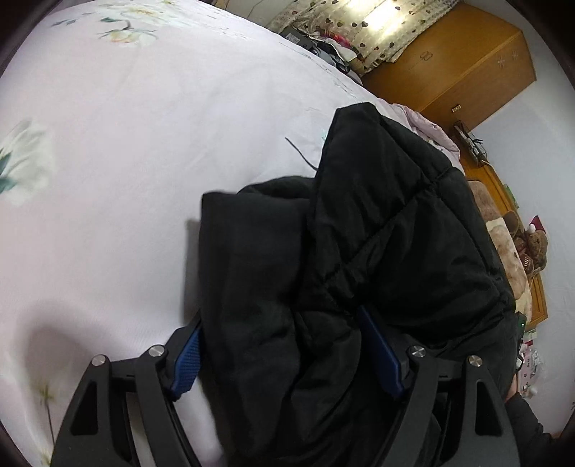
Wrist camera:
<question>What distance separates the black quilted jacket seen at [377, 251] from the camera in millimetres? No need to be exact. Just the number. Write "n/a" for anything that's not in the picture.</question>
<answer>100</answer>
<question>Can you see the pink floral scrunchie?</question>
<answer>No</answer>
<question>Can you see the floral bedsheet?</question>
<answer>Yes</answer>
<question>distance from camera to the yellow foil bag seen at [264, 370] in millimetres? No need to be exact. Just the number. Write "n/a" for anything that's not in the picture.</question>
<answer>n/a</answer>
